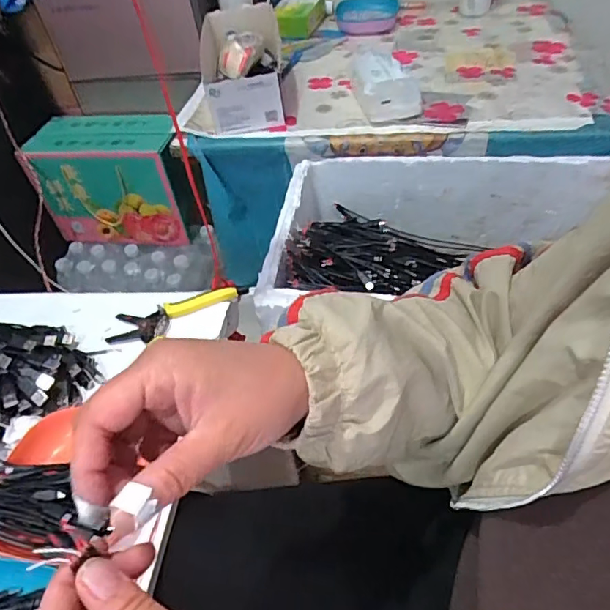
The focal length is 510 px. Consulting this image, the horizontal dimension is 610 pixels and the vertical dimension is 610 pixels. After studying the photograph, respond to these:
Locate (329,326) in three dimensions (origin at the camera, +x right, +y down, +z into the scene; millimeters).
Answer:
(13, 12, 285)

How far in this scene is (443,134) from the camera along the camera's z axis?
31.90 inches

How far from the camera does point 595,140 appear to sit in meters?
0.767

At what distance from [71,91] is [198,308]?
76.7cm

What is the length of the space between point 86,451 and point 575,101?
896 millimetres

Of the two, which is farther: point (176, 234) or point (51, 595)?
point (176, 234)

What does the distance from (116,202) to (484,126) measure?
29.74 inches

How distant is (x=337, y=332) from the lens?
0.281 metres

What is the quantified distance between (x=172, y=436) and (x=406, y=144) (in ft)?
2.178

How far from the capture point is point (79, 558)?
0.223m

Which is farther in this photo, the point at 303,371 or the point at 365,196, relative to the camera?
the point at 365,196

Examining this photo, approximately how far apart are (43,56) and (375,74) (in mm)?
701

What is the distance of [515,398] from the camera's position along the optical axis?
296 mm

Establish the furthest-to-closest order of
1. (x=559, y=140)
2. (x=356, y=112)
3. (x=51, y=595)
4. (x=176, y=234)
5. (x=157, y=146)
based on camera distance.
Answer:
(x=176, y=234)
(x=157, y=146)
(x=356, y=112)
(x=559, y=140)
(x=51, y=595)

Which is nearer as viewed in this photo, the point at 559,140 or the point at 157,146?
the point at 559,140

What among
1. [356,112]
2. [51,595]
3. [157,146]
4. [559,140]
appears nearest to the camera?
[51,595]

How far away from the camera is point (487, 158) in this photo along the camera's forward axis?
80.5 cm

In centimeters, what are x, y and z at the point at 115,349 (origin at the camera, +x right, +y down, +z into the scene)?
(-21.9, 5.2, 59.1)

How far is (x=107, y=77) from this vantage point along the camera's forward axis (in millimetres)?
1077

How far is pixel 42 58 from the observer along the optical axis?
104.3 cm

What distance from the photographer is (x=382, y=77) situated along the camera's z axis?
0.794 meters

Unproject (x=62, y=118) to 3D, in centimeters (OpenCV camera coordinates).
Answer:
(-52.7, -40.4, 111.5)

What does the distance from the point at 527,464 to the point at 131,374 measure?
20.6cm
